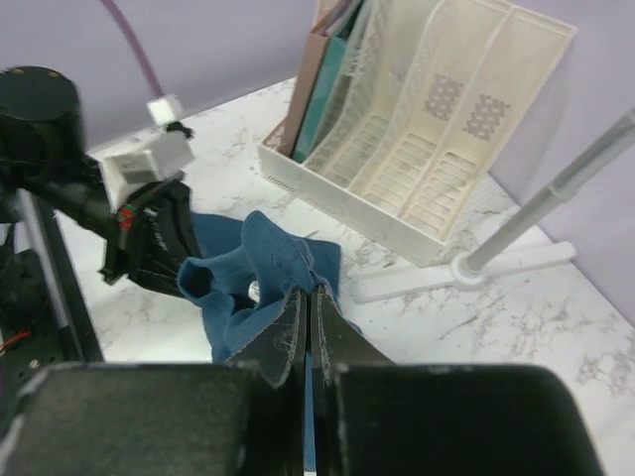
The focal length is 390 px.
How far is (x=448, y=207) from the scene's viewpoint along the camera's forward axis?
2.205 feet

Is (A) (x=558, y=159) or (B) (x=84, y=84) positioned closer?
(A) (x=558, y=159)

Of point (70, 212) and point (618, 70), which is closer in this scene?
point (70, 212)

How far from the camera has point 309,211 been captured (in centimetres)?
66.3

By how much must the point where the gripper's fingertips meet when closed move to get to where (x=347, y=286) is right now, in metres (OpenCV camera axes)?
(0.052, 0.053, 0.456)

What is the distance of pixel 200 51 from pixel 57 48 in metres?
0.232

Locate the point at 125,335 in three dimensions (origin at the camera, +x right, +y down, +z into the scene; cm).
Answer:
(-27.6, 14.1, 55.9)

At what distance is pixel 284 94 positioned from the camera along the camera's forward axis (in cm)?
78.8

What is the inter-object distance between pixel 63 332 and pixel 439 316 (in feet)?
1.816

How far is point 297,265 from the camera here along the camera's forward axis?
14.2cm

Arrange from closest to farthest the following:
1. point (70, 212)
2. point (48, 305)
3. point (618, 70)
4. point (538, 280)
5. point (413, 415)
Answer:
1. point (413, 415)
2. point (70, 212)
3. point (618, 70)
4. point (48, 305)
5. point (538, 280)

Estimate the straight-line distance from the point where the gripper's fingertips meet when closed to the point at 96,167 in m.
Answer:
0.277

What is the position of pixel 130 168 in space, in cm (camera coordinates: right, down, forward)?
(-13.5, -5.2, 28.2)

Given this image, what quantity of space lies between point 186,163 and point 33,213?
0.503 m

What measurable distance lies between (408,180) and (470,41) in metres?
0.237

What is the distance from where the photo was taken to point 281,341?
0.090 m

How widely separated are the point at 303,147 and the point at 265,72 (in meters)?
0.351

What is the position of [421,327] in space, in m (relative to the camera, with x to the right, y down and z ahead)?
(0.157, 0.133, 0.578)

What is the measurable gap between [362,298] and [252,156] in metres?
0.332

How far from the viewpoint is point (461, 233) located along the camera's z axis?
65.4 cm

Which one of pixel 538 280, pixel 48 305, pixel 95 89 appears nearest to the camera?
pixel 48 305

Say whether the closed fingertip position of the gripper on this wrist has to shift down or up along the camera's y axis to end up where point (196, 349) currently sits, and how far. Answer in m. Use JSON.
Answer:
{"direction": "down", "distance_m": 0.138}

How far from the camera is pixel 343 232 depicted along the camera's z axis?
0.647 m

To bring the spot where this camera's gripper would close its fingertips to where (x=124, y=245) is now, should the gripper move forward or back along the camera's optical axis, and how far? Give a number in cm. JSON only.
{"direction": "forward", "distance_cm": 17.5}

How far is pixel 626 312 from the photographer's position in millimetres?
594

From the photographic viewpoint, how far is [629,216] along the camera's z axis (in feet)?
1.728
